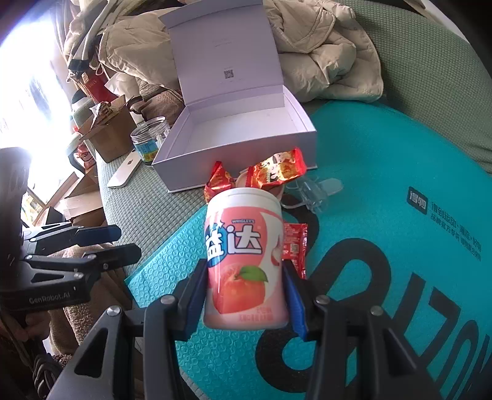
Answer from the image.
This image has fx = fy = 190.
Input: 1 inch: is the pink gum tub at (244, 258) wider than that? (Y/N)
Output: Y
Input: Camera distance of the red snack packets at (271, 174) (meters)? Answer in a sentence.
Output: Relative to the camera, the red snack packets at (271, 174) sits at a depth of 0.197 meters.
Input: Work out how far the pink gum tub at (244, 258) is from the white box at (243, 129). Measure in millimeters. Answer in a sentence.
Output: The 3D distance between the pink gum tub at (244, 258) and the white box at (243, 129) comes to 303 millimeters.
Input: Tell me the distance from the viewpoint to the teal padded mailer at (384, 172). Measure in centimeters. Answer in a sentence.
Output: Looking through the camera, the teal padded mailer at (384, 172) is about 21.7 centimeters away.
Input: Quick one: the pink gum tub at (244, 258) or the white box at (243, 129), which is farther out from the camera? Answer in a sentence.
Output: Of the white box at (243, 129) and the pink gum tub at (244, 258), the camera is farther from the white box.
